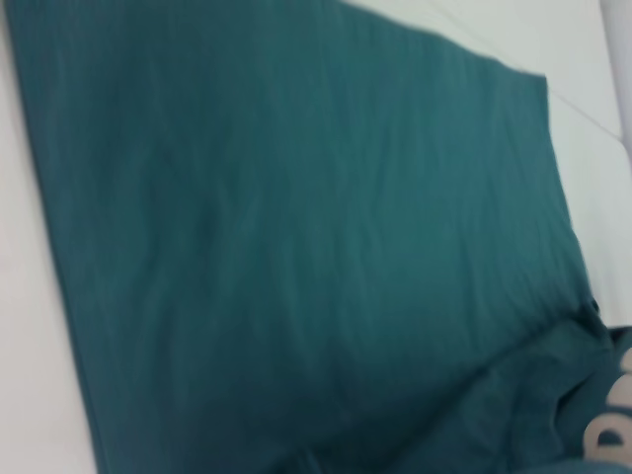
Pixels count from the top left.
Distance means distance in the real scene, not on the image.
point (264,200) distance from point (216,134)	3.9 cm.
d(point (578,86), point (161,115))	60.6 cm.
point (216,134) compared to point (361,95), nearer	Point (216,134).
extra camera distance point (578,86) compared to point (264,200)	41.9 cm.
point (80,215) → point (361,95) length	20.9 cm.
